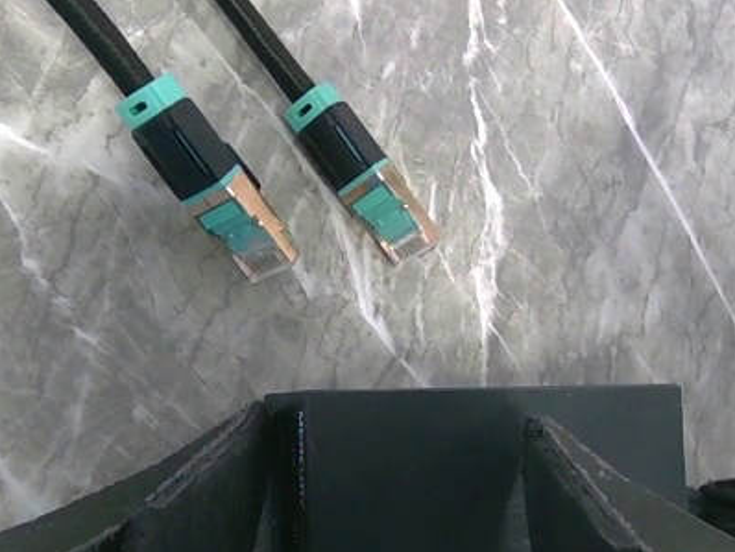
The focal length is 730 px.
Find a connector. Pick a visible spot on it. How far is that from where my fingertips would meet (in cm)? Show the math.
Where the fingertips would meet: at (393, 428), depth ≈ 14.9 cm
Connector: at (196, 163), depth ≈ 13.6 cm
Ahead = object depth - fingertip depth = 13.6 - 14.9 = -1.3 cm
Right of the fingertips ≈ -3.6 cm
Down from the fingertips ≈ -5.1 cm
Total distance = √(ahead² + right² + down²) = √((-1.3)² + (-3.6)² + (-5.1)²) = 6.4 cm
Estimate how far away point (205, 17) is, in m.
0.16
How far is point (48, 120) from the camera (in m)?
0.14
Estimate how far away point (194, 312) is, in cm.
15.0
